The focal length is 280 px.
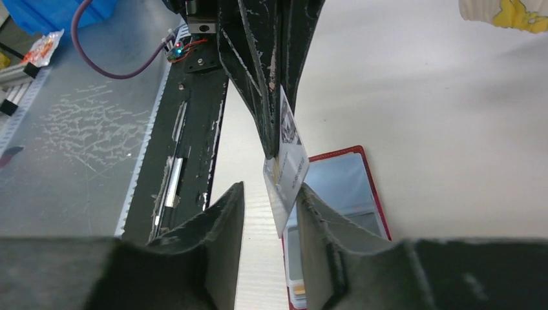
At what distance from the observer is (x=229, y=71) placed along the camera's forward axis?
179 millimetres

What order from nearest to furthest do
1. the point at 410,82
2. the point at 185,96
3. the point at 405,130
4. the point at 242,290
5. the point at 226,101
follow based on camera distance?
the point at 242,290, the point at 405,130, the point at 410,82, the point at 226,101, the point at 185,96

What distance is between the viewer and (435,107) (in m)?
0.305

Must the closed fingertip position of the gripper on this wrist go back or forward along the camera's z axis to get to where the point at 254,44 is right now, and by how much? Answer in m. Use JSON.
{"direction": "back", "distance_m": 0.018}

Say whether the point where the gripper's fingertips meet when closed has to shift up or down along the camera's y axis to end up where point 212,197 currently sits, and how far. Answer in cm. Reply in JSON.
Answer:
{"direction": "down", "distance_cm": 3.4}

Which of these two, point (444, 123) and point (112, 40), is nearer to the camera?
point (444, 123)

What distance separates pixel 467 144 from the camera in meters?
0.276

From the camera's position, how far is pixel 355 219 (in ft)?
0.861

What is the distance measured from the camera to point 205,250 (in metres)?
0.065

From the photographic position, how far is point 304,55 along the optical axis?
14.0 centimetres

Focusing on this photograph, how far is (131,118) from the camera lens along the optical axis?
1.495 feet

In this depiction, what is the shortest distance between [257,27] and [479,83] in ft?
0.955

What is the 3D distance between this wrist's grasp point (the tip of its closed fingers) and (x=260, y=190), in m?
0.176

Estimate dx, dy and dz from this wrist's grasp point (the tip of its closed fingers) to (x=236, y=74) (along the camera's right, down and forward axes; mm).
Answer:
(-21, -68, 27)

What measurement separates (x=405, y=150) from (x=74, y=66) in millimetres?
676

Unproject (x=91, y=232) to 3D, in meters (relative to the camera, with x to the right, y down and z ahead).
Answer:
(-0.242, 0.102, 0.370)

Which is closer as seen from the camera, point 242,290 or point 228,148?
point 242,290

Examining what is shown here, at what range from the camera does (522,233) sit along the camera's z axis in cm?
22.9

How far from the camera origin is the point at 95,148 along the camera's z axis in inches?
17.61

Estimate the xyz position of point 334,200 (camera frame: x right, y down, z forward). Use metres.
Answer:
(0.062, 0.045, 0.281)

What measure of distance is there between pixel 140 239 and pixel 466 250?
0.369m

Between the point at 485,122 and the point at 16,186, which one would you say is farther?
the point at 16,186

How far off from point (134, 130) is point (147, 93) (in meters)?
0.075

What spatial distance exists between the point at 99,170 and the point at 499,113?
51.7 centimetres

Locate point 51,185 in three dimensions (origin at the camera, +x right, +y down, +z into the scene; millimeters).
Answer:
(-352, 46, 440)

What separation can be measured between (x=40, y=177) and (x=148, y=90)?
22.7cm

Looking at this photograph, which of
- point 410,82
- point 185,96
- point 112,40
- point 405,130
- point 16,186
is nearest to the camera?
point 405,130
